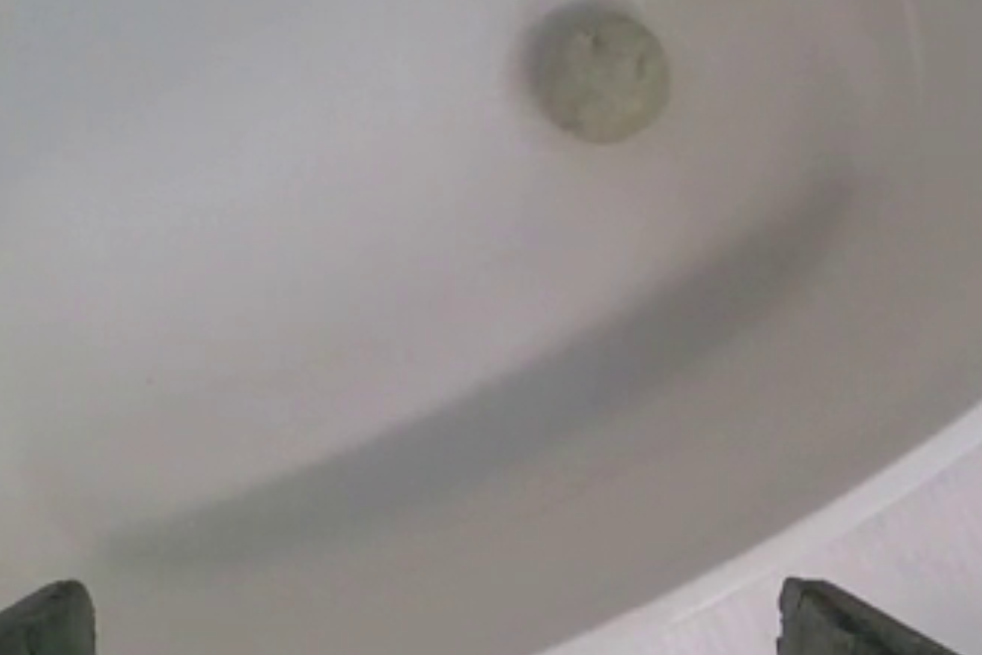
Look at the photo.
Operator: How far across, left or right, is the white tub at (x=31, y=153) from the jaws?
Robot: Left 5 inches.
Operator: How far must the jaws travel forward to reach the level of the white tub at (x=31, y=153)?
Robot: 8 inches.
